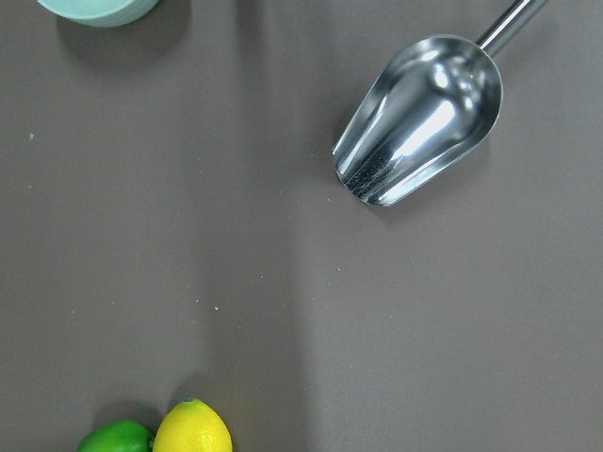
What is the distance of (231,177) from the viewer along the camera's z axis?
0.401 metres

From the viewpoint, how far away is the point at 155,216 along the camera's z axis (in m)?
0.409

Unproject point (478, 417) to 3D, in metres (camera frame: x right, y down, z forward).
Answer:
(0.151, 0.167, 0.375)

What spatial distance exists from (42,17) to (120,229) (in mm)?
223

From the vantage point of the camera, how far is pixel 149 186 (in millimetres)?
410

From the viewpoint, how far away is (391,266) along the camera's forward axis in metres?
0.384

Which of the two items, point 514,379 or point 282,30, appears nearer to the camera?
point 514,379

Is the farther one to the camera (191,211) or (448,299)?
(191,211)

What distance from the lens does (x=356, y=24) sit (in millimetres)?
391

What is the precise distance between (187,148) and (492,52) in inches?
10.68

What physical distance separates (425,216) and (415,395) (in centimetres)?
15.8

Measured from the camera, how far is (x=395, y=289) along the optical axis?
38.4 cm

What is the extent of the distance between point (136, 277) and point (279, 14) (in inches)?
10.93

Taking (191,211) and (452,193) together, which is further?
(191,211)

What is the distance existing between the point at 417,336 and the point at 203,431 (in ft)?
0.648

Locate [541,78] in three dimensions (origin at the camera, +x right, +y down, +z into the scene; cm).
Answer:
(20.4, -12.5, 37.2)

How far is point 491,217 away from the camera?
14.79 inches

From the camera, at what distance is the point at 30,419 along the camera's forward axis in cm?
42.0

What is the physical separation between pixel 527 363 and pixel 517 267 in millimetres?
82

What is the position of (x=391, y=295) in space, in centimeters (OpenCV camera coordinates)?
(7.8, 6.2, 38.4)

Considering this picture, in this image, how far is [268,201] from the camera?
1.303 ft
